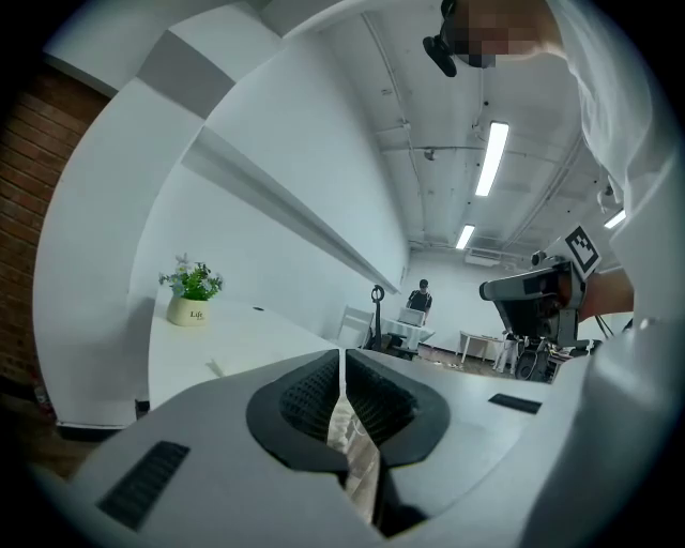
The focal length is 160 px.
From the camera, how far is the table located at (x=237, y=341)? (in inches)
Around 15.7 in.
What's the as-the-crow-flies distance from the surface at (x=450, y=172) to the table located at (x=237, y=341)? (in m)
Around 3.426 m.
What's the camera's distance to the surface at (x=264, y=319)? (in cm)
Around 72.3 cm.
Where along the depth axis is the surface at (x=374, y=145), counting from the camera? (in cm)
Around 182.0 cm.
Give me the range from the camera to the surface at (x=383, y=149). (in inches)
Around 78.3 in.
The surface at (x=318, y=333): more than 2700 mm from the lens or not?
No.
